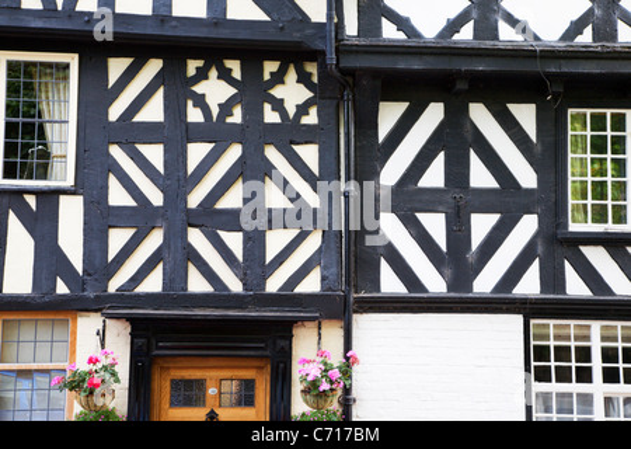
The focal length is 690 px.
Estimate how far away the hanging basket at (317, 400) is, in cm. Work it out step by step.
Endpoints: (300, 396), (339, 395)
True size ≈ 40.3 cm
Size in pixels = √((339 − 300)² + (396 − 395)²) = 39 px
Distance = focal length × true size / size in pixels = 690 × 40.3 / 39 = 713.0 cm
